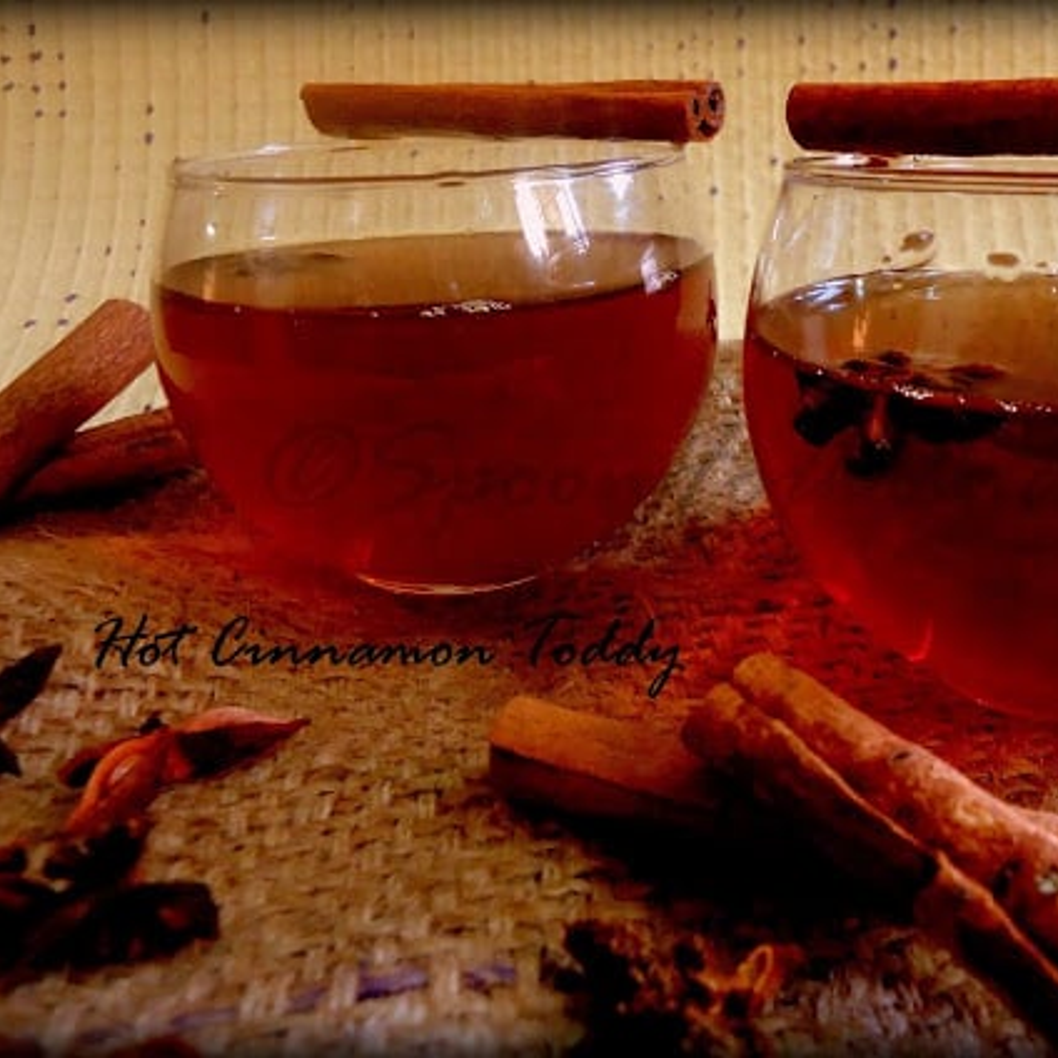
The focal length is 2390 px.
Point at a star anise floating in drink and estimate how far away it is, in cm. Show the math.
Pixel: (892, 407)
Endpoints: (797, 412), (994, 410)
Size in the image = √((994 − 797)² + (412 − 410)²) = 197 px
Real size ≈ 2.1 cm
Depth = focal length × real size ÷ size in the image = 2390 × 2.1 ÷ 197 = 25.5 cm
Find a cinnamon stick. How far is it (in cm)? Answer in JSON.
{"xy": [692, 802], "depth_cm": 25.2}
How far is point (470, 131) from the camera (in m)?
0.325
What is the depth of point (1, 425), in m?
0.352
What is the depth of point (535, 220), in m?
0.299
